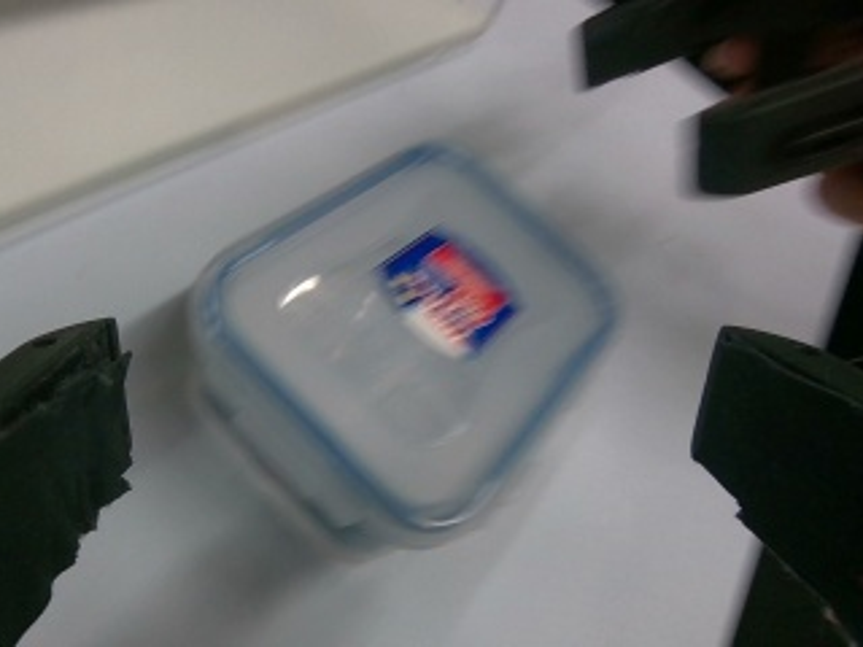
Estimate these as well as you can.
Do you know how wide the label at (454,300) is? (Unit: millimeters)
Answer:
35mm.
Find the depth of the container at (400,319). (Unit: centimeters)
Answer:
15.8cm.
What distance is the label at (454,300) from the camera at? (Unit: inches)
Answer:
6.6in.
